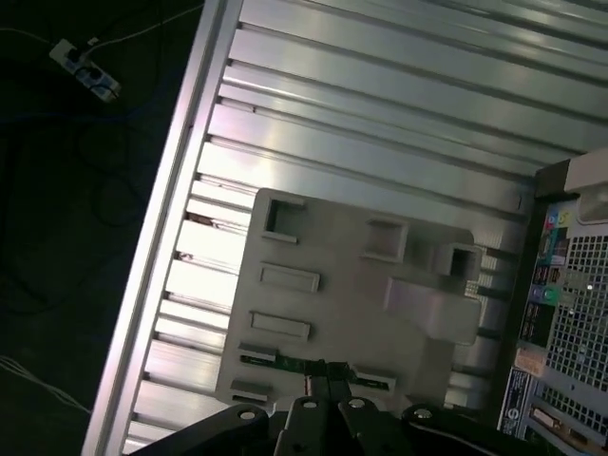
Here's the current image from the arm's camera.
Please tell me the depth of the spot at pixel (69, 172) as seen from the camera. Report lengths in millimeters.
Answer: around 1174 millimeters
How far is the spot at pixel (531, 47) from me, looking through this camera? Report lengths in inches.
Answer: around 15.0 inches
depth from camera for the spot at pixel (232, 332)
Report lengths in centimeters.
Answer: around 35.5 centimeters
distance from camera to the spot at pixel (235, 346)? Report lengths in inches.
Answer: around 13.9 inches
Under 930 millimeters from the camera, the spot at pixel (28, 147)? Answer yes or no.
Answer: no
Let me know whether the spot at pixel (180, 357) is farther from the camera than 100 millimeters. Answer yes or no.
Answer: yes
